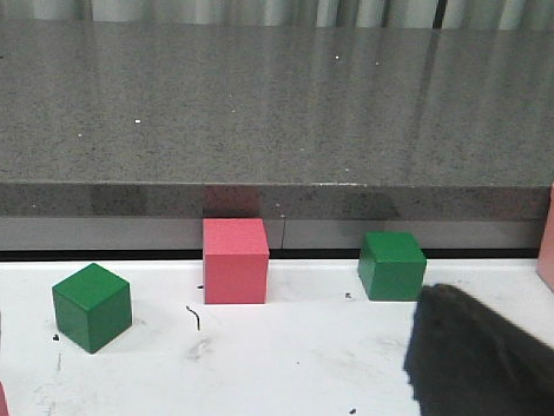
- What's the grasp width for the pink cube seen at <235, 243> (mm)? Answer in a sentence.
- Side to side, the width of the pink cube seen at <235, 243> is about 59 millimeters.
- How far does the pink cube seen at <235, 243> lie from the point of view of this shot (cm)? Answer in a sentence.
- Looking through the camera, the pink cube seen at <235, 243> is about 54.1 centimeters away.
